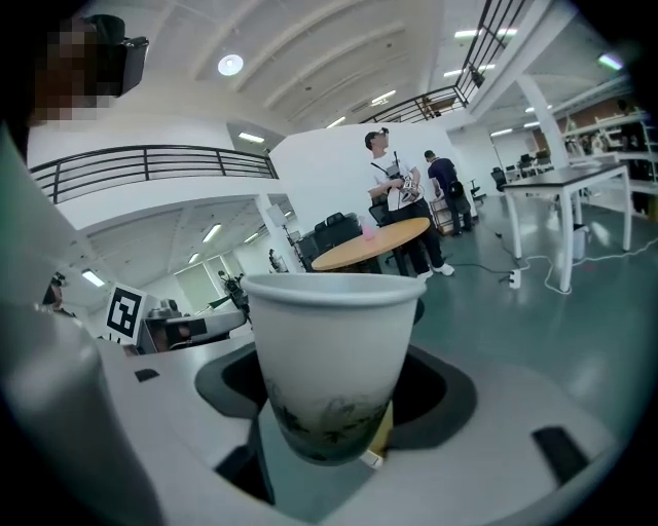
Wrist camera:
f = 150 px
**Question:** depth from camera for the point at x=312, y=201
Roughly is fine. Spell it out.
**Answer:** Three hundred fifty-six centimetres

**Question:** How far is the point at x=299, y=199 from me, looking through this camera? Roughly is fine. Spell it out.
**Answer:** Three hundred sixty-nine centimetres

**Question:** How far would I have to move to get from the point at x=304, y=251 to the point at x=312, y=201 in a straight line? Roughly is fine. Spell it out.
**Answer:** One hundred twenty-six centimetres

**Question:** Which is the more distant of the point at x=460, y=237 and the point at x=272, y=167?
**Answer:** The point at x=272, y=167

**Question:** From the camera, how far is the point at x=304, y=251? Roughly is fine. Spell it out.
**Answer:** Three hundred twenty-one centimetres

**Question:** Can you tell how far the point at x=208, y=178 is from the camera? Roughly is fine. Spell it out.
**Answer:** Two hundred twelve centimetres

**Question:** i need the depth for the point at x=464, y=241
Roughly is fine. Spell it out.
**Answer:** One hundred eighty-seven centimetres

